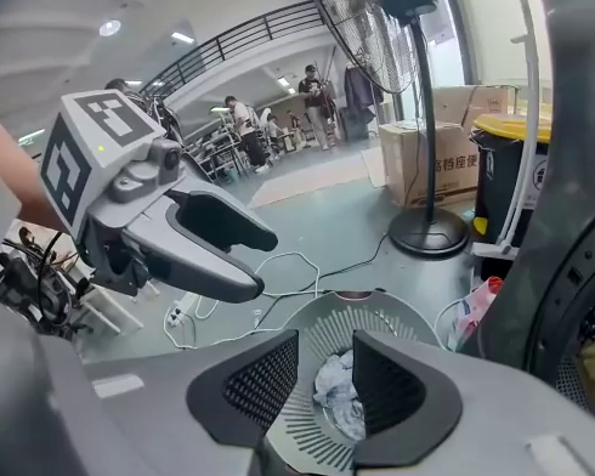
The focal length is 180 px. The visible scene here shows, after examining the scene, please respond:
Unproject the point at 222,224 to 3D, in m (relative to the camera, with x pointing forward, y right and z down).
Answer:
(0.178, -0.074, -0.014)

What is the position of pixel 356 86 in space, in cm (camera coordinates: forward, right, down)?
(236.5, 86.0, -245.1)

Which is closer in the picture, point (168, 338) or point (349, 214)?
point (168, 338)

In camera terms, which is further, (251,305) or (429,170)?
(251,305)

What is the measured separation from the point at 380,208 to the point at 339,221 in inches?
11.47

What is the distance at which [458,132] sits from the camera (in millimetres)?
658

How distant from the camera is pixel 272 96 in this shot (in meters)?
4.025

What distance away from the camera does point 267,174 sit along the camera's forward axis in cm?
307.0

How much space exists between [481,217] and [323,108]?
3.517 meters

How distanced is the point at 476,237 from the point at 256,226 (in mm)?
981

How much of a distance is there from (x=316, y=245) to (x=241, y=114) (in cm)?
326.1

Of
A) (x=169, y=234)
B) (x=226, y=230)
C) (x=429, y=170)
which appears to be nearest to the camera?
(x=169, y=234)

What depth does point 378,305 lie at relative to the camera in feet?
1.186

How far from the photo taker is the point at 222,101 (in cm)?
408.2

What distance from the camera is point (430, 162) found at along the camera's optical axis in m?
0.618

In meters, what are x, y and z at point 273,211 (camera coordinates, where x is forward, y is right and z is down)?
(1.625, -0.211, -0.231)

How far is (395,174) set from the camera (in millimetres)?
1006

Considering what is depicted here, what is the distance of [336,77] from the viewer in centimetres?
311.3

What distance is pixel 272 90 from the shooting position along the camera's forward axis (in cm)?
393.7

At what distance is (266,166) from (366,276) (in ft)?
11.233

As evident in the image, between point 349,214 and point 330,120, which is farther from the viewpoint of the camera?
point 330,120

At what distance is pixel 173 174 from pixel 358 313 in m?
0.434

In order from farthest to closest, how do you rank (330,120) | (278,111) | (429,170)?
1. (278,111)
2. (330,120)
3. (429,170)
